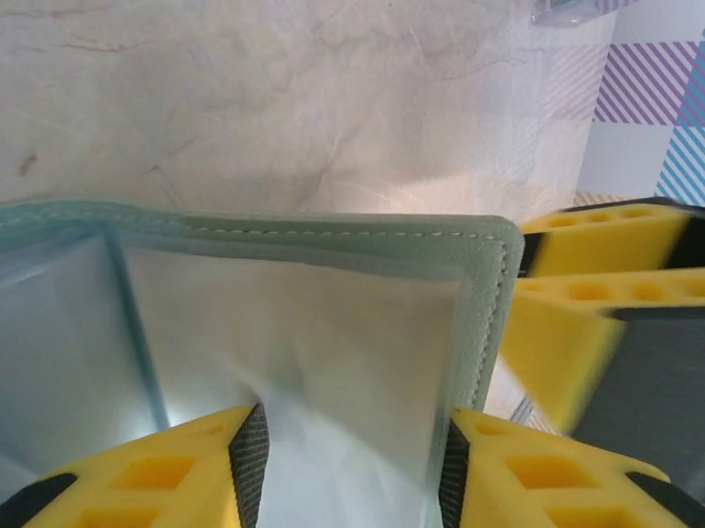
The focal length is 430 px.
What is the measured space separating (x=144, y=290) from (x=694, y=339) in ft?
0.38

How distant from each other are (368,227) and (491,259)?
0.067 ft

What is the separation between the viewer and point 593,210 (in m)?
0.16

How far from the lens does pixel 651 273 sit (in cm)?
10.8

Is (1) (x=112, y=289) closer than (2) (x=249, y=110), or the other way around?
(1) (x=112, y=289)

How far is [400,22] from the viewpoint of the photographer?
15.1 cm

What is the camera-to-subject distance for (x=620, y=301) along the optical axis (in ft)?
0.33

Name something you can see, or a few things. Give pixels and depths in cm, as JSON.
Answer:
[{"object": "wallet", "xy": [331, 319], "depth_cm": 7.9}]

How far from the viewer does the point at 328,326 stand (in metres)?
0.08

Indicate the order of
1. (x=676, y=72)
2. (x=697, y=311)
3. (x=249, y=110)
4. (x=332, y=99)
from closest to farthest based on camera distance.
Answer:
(x=697, y=311), (x=249, y=110), (x=332, y=99), (x=676, y=72)

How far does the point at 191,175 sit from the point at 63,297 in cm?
3.8

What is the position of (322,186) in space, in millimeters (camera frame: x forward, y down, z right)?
(140, -26, -8)

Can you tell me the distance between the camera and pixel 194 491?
5.8cm

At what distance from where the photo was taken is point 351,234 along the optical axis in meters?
0.07

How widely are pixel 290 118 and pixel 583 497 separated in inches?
4.26

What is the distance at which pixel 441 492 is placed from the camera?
8.7cm

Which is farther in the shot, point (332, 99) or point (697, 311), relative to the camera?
point (332, 99)

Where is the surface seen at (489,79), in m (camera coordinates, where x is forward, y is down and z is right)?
(0.225, -0.097, 0.075)
